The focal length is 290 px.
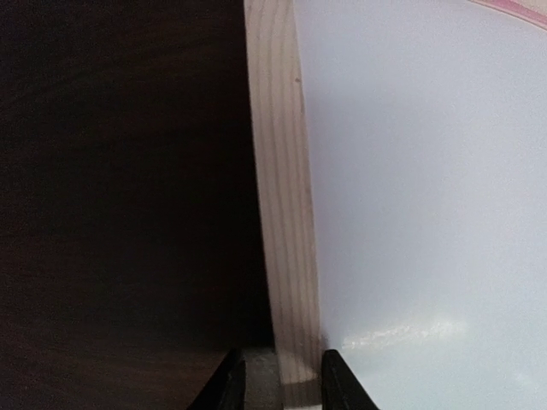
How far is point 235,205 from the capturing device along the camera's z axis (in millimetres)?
95

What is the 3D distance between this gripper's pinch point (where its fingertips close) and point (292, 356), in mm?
6

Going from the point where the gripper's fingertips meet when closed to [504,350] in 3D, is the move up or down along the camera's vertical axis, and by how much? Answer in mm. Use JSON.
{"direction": "down", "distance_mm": 18}

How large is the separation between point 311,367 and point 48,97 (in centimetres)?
15.3

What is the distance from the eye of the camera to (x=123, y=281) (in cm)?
9.8

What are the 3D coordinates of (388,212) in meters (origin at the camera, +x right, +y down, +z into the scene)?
(0.037, -0.001, 0.095)

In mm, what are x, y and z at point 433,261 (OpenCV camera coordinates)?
(59, 18, 99)

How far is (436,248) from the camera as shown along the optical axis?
9.9cm

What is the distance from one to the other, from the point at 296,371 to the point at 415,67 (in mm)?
124

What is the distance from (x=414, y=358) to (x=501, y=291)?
2.03 inches

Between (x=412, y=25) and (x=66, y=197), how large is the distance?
152mm

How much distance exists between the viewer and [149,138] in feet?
0.30

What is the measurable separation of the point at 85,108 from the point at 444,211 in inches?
5.61

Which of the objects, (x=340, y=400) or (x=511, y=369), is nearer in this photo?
(x=340, y=400)

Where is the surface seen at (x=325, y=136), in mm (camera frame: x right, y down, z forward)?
(15, -25, 91)

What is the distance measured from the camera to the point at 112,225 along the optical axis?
0.311 ft

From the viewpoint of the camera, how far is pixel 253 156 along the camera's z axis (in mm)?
93

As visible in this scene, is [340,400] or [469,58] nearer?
[340,400]

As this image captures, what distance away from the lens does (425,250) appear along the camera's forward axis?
98 millimetres

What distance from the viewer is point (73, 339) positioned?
0.334 feet

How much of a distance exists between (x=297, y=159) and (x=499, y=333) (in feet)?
0.42

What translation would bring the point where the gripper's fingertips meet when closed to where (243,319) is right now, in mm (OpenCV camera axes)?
(-15, -14, 8)

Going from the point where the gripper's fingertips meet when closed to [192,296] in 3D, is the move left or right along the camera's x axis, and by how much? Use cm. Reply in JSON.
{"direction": "left", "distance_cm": 3.3}

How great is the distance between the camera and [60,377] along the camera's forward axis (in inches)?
4.16
